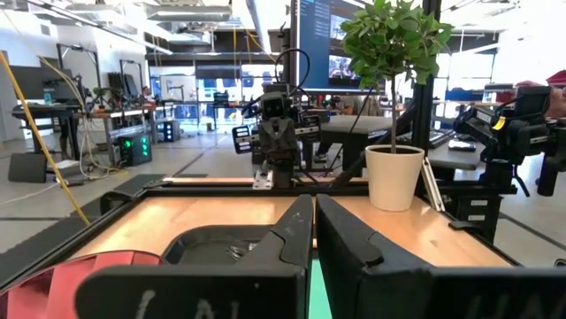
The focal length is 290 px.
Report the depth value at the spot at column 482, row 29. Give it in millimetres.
5032 millimetres

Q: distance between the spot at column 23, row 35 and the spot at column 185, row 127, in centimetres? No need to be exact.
271 centimetres

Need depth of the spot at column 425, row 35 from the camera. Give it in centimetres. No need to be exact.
57 centimetres

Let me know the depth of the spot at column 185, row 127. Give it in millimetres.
5742 millimetres

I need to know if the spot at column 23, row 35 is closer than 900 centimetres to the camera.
yes

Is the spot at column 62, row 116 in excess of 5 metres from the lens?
no

